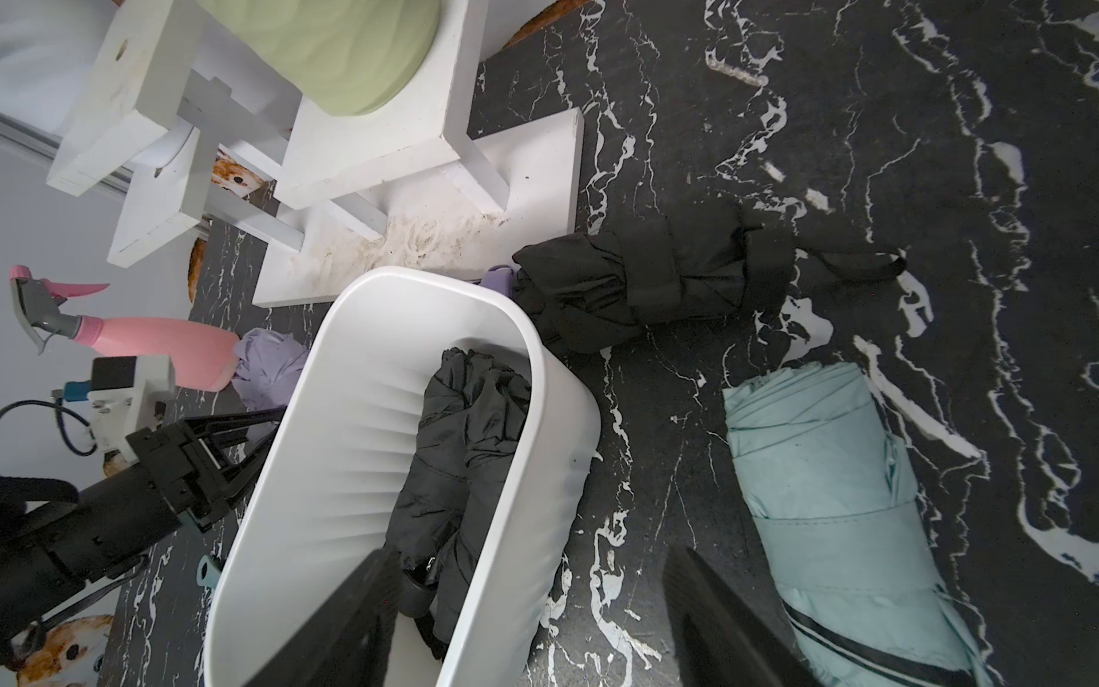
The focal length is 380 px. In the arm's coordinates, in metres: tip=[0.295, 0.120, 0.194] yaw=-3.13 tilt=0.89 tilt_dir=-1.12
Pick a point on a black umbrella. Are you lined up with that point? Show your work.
Black umbrella: at (612, 282)
Spot straight below the gripper: (666, 518)
Gap right in the picture ≈ -0.009 m
Gap up in the picture ≈ 0.132 m
Picture right, in the arm's axes = (cos(yaw), sin(yaw)) = (cos(-3.13), sin(-3.13)) = (-1.000, -0.012)
Picture up, in the arm's axes = (-sin(yaw), cos(yaw)) = (0.012, -1.000)
Move = gap right × picture right + gap up × picture up = -0.009 × (-1.000, -0.012) + 0.132 × (0.012, -1.000) = (0.011, -0.132) m
New position = tip + move = (0.295, 0.120) + (0.011, -0.132) = (0.306, -0.012) m
Distance to move = √(0.011² + (-0.132)²) = 0.132 m
Lined up (within 0.02 m)? 0.132 ≥ 0.02, so no
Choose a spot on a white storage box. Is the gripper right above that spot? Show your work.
White storage box: at (329, 485)
Spot straight below the gripper: (666, 518)
Gap right in the picture ≈ -0.205 m
Gap up in the picture ≈ 0.017 m
Picture right, in the arm's axes = (cos(yaw), sin(yaw)) = (cos(-3.13), sin(-3.13)) = (-1.000, -0.012)
Picture up, in the arm's axes = (-sin(yaw), cos(yaw)) = (0.012, -1.000)
Move = gap right × picture right + gap up × picture up = -0.205 × (-1.000, -0.012) + 0.017 × (0.012, -1.000) = (0.205, -0.015) m
New position = tip + move = (0.295, 0.120) + (0.205, -0.015) = (0.500, 0.105) m
Distance to move = √(0.205² + (-0.015)²) = 0.206 m
Lined up (within 0.02 m)? 0.206 ≥ 0.02, so no
